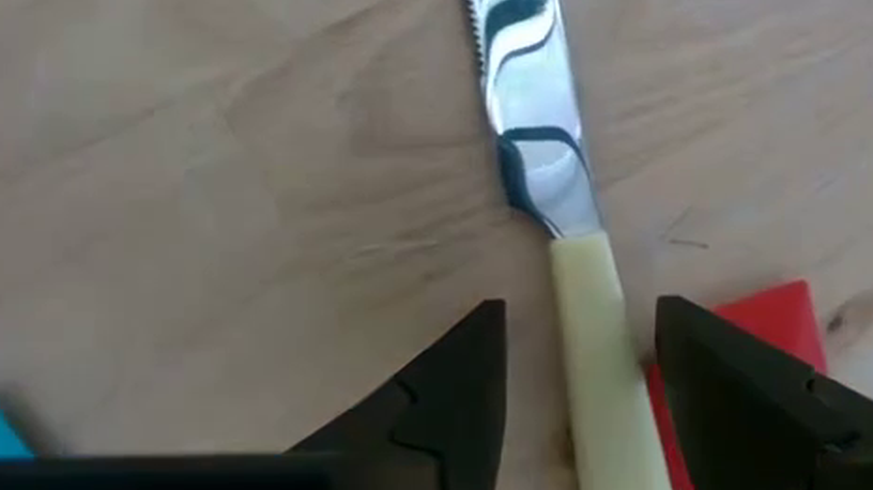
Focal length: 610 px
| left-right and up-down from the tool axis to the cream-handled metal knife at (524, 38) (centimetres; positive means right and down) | -0.9, -4.8 |
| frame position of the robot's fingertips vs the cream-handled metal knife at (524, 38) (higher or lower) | lower |
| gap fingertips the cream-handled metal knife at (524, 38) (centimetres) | 5.1 |
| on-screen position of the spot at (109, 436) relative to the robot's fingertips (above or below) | below |
